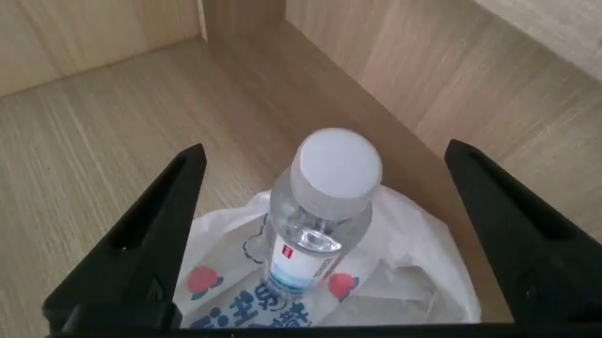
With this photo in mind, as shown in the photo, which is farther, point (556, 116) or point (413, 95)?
point (413, 95)

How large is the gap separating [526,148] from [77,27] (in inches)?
20.09

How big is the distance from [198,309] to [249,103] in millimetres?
252

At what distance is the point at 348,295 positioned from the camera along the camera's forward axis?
27.9 cm

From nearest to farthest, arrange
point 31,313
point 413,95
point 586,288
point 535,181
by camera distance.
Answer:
point 586,288
point 31,313
point 535,181
point 413,95

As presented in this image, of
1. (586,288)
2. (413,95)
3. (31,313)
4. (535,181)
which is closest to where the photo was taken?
(586,288)

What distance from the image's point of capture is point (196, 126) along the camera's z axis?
37.4cm

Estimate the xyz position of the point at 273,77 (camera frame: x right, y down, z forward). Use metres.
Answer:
(-0.039, -0.129, 0.437)

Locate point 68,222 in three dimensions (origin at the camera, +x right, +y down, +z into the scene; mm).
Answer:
(-225, 53, 293)

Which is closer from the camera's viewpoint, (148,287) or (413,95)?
(148,287)

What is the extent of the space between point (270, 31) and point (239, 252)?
0.369 m

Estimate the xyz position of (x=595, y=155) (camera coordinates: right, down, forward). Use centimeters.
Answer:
(25.1, -1.0, 25.8)

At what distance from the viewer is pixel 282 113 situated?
1.324 ft

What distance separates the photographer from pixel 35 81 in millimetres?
373

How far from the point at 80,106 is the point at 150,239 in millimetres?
383

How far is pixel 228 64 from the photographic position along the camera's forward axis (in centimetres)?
44.0

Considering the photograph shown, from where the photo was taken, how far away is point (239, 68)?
17.28 inches

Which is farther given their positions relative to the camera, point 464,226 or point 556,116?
point 464,226

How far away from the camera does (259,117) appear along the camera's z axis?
0.394 m

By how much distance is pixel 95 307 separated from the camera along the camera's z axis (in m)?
0.060

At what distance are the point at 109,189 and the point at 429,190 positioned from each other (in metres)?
0.360

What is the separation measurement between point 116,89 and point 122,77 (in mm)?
23

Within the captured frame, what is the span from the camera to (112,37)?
390mm
